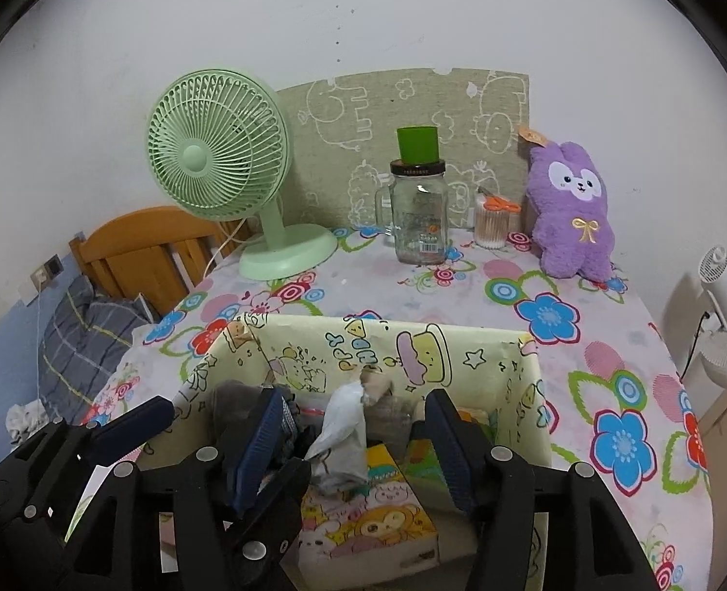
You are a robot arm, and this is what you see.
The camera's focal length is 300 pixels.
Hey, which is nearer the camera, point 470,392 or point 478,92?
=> point 470,392
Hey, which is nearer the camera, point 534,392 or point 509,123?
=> point 534,392
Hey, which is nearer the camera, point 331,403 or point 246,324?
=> point 331,403
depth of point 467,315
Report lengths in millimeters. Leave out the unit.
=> 313
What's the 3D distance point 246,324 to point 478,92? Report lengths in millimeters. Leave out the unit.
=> 457
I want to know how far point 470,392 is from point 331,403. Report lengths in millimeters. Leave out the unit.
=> 90
